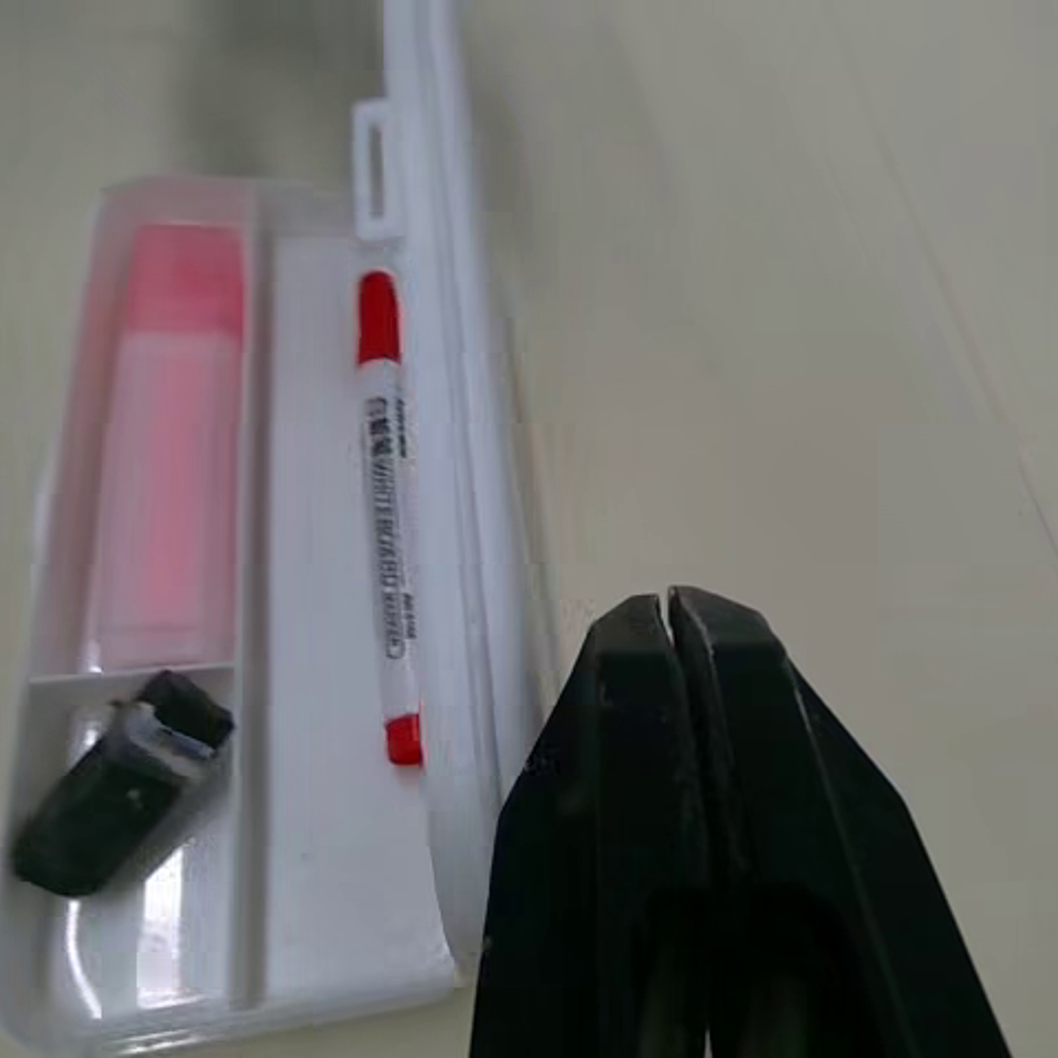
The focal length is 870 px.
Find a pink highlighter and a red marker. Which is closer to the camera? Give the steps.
Pink highlighter: at (166, 516), depth ~ 18.5 cm
Red marker: at (382, 380), depth ~ 20.9 cm
Compare the depths: 18.5 < 20.9
Answer: pink highlighter
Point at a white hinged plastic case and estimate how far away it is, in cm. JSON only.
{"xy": [318, 893], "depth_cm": 16.5}
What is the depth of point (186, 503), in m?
0.187
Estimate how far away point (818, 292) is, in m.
0.281
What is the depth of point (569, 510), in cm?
21.8
